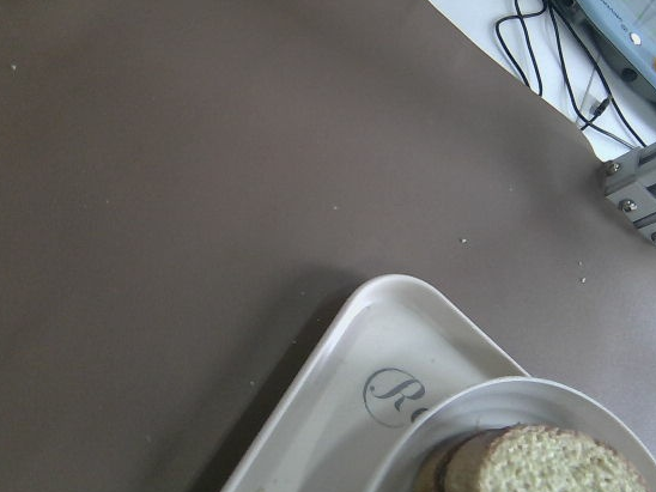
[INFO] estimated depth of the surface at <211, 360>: 8.2 inches
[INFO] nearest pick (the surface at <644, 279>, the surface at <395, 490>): the surface at <395, 490>
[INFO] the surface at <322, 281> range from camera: 9.5 inches
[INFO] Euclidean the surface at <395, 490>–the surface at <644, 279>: 9.2 inches
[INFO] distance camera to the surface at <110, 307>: 7.9 inches
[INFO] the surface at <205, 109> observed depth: 9.7 inches
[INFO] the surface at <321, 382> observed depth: 8.7 inches
